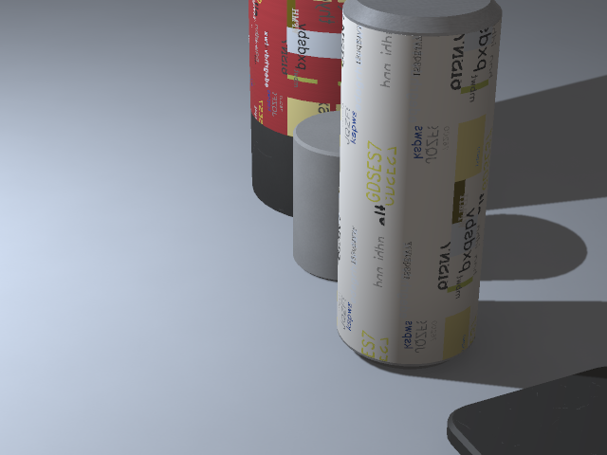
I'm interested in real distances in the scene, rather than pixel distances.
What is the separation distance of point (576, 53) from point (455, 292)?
1.206ft

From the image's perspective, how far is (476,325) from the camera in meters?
0.465

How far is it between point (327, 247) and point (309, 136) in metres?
0.046

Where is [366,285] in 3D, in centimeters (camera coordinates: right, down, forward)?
(2.2, 2.1, 42.4)

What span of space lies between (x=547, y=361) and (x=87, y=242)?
0.208 m

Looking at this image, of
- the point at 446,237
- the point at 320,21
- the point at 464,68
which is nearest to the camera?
the point at 464,68

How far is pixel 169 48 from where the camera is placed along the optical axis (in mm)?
752

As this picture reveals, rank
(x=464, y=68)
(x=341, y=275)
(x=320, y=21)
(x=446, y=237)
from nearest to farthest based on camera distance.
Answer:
(x=464, y=68)
(x=446, y=237)
(x=341, y=275)
(x=320, y=21)

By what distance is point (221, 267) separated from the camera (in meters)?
0.505

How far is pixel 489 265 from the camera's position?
50.7 cm

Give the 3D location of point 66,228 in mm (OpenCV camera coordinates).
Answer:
(-106, 1, 536)

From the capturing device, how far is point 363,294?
427mm

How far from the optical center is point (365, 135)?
39.9 centimetres

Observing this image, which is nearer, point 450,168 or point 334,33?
point 450,168

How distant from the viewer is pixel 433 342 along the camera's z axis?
1.410 feet

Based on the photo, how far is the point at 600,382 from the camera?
41.7 cm

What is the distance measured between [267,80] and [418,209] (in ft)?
0.482

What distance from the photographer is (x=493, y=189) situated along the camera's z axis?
1.882 feet

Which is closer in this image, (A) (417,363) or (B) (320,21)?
(A) (417,363)

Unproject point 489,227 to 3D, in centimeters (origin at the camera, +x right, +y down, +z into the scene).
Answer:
(8.4, 0.0, 53.9)

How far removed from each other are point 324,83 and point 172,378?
0.151 metres

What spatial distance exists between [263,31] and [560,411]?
215mm

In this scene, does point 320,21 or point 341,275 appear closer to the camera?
point 341,275
